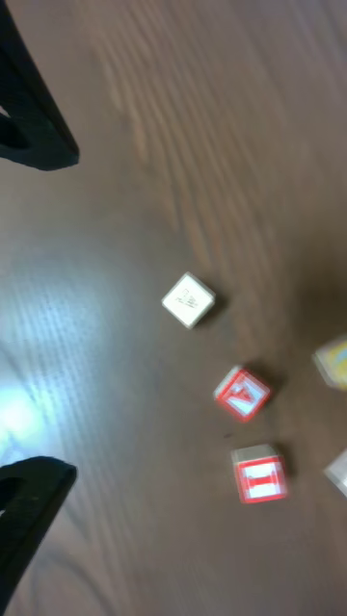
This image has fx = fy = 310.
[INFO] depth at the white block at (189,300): 25 centimeters
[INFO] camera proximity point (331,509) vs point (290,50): point (331,509)
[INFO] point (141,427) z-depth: 27 centimeters
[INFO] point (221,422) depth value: 26 centimeters
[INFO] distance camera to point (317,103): 29 centimeters
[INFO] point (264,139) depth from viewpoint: 29 centimeters
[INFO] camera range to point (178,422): 27 centimeters
